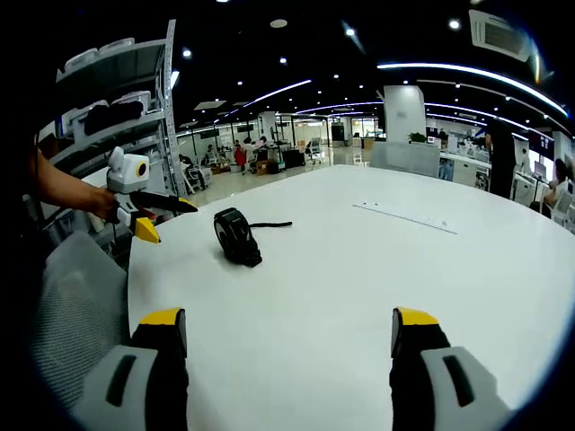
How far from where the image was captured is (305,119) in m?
5.480

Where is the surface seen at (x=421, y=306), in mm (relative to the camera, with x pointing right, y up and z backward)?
(170, -110, -188)

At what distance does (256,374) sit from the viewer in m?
0.144

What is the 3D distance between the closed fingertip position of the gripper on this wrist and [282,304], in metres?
0.119

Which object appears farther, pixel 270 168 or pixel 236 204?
pixel 270 168

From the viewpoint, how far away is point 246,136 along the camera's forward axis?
5733mm

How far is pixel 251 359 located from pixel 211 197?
365.0 centimetres

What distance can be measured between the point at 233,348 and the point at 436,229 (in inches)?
17.93

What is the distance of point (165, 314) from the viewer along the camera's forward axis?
0.272 ft

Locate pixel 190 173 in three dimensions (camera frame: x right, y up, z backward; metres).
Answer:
(-2.393, 1.151, -3.914)

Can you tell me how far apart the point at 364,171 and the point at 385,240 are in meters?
0.672

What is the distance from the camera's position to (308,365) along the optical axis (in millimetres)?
151

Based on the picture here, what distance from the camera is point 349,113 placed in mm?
5183

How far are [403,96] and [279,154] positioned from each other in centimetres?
395.3

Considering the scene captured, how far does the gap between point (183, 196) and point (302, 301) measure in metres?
1.056

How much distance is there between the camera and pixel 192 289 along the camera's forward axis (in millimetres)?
266

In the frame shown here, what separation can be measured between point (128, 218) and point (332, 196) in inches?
21.76

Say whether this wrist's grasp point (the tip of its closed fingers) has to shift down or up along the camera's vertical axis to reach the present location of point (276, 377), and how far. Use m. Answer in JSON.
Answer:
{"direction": "down", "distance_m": 0.091}

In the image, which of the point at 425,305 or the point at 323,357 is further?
the point at 425,305

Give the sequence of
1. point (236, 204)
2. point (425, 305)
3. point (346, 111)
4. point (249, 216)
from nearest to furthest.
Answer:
point (425, 305) → point (249, 216) → point (236, 204) → point (346, 111)

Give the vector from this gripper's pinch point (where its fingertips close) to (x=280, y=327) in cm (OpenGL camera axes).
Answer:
(-1.7, -6.2, -7.5)

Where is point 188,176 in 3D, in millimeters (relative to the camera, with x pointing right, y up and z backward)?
(-2477, 1106, -3976)

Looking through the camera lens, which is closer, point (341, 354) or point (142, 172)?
point (341, 354)

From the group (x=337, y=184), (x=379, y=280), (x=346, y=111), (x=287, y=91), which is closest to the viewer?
(x=379, y=280)

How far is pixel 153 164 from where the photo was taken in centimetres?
96.3

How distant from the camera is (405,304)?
19.9 cm

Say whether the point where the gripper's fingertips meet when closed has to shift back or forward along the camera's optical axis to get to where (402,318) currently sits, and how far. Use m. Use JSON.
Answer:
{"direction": "back", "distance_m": 0.038}
